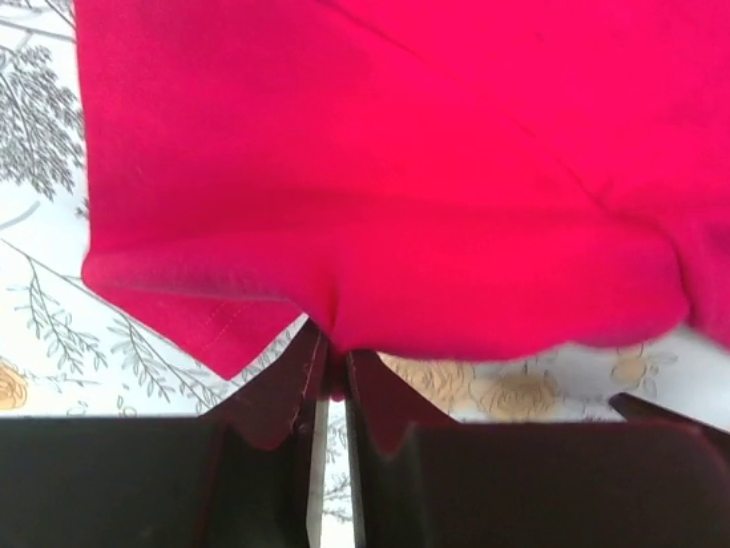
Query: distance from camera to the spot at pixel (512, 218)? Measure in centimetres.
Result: 16.9 centimetres from the camera.
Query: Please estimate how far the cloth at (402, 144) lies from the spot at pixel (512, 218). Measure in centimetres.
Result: Roughly 4.3 centimetres in a straight line.
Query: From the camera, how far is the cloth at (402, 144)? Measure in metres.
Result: Roughly 0.160 metres.
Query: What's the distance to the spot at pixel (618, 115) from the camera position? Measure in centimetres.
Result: It's roughly 15.7 centimetres from the lens.
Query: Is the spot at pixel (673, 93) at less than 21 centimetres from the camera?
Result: Yes.
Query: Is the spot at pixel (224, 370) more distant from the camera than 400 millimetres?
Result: No.
